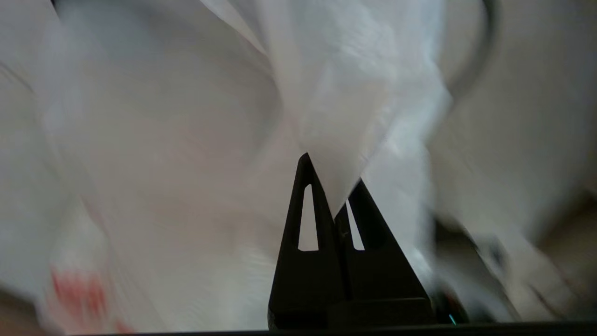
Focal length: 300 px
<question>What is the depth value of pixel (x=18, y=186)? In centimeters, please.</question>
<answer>47.4</answer>
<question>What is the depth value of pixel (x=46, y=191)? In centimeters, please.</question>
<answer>48.0</answer>
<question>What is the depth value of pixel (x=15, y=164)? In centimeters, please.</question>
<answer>46.4</answer>
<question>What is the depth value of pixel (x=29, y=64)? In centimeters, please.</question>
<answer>42.2</answer>
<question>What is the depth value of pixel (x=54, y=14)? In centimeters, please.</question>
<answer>41.2</answer>
